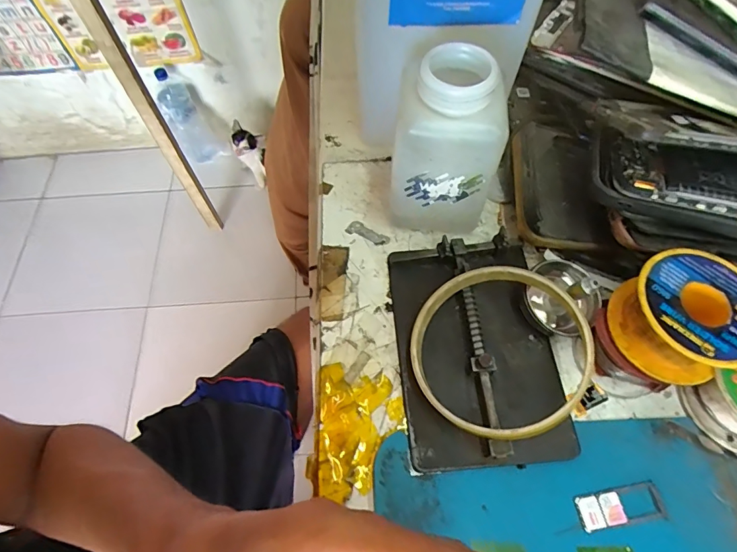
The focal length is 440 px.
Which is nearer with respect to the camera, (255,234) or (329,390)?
(329,390)

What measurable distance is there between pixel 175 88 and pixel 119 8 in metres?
0.244

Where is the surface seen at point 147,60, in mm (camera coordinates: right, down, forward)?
(-703, -686, 1404)

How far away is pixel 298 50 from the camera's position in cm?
66.5

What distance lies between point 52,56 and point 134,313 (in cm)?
89.9

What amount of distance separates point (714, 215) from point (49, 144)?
2.028 metres

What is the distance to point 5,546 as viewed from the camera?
376 mm

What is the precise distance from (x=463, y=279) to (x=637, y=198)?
9.1 centimetres

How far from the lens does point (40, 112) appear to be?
153.9cm

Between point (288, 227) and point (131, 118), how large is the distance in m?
0.826

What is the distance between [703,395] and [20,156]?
83.75 inches

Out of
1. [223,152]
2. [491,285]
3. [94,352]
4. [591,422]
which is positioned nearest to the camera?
[591,422]

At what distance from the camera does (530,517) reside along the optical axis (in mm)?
197

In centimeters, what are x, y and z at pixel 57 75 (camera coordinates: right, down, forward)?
(-99.7, -64.3, 141.5)

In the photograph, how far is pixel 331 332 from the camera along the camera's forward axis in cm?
23.9

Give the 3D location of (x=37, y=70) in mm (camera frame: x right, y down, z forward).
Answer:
(-1035, -644, 1379)

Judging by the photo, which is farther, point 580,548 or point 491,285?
point 491,285

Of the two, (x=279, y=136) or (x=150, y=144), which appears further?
(x=150, y=144)

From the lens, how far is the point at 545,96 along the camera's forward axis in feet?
0.964

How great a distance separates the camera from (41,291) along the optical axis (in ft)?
5.620

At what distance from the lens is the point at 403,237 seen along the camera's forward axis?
264mm

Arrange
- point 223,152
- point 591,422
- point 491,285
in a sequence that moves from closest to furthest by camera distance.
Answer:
point 591,422 → point 491,285 → point 223,152

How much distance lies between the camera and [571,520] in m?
0.196
